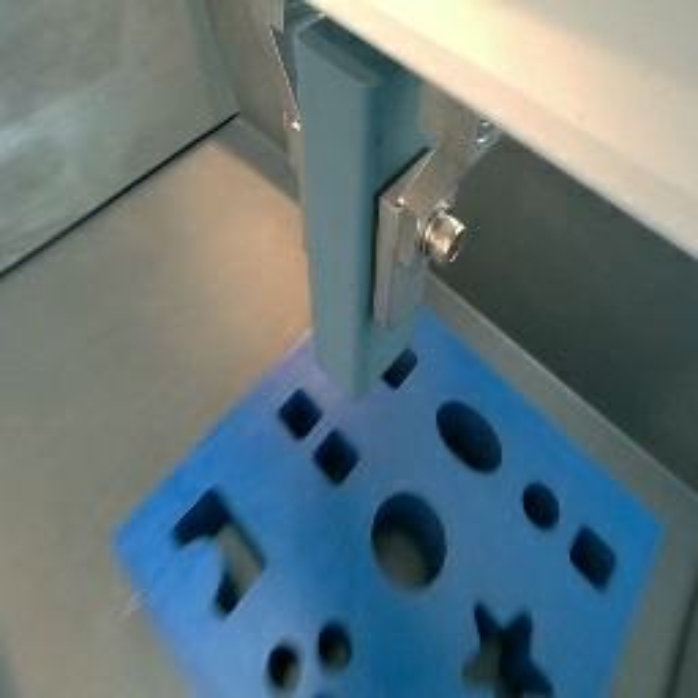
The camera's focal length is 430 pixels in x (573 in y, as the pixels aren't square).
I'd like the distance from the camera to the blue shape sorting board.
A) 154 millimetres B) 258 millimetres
B)
